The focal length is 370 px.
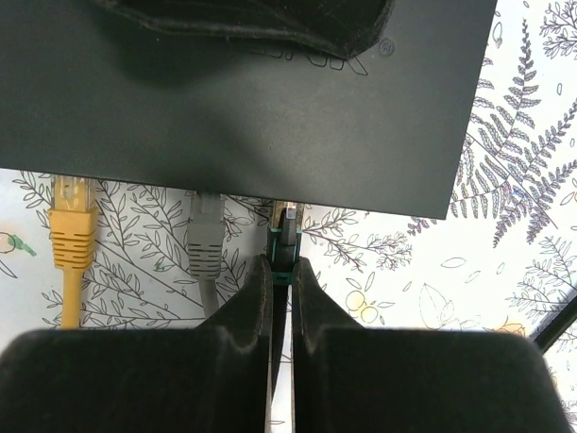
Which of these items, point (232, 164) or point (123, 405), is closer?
point (123, 405)

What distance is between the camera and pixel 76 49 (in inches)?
4.02

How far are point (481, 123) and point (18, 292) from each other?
198 mm

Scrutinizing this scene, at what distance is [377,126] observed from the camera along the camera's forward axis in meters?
0.124

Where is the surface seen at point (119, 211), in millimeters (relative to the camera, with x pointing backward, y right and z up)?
(-139, -64, 2)

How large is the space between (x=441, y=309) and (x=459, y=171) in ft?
0.217

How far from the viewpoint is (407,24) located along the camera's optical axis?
11.8 cm

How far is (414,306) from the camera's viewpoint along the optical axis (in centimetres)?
17.3

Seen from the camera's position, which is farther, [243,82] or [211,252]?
[211,252]

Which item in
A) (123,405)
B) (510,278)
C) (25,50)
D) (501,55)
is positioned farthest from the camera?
(510,278)

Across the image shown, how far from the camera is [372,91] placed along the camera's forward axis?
12.1cm

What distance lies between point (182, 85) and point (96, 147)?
31mm

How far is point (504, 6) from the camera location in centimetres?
14.9

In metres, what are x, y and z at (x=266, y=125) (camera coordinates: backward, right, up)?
(-0.117, -0.007, 0.028)

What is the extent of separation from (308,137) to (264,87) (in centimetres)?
2.1

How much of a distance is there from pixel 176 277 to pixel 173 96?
0.073 meters

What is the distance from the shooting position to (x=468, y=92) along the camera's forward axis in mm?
126

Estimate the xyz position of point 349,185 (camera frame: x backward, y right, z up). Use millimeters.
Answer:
(-127, 21, 11)

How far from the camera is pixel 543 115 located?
0.535ft

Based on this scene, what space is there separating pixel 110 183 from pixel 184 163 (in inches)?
1.57

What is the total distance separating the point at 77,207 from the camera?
4.79 inches

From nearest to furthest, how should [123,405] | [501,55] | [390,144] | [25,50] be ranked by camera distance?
1. [123,405]
2. [25,50]
3. [390,144]
4. [501,55]

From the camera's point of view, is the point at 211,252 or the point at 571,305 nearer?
the point at 211,252
